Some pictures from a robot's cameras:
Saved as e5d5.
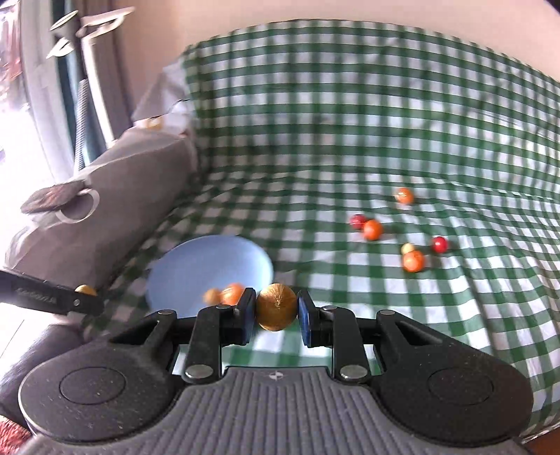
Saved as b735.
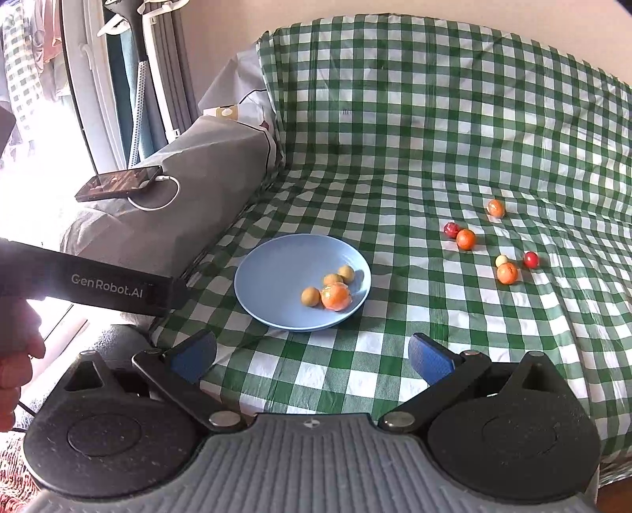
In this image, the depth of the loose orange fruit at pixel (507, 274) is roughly 40 cm.
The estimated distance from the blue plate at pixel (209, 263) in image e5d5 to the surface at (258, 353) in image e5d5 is 18 cm.
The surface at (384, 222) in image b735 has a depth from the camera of 55 cm.
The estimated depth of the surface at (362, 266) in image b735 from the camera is 43 cm.
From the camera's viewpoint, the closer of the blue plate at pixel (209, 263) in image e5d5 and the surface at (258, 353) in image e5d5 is the surface at (258, 353) in image e5d5.
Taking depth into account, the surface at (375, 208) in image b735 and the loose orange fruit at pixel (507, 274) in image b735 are 29 cm apart.
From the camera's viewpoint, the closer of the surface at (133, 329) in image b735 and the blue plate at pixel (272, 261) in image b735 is the surface at (133, 329) in image b735.
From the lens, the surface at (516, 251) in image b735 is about 46 cm away.
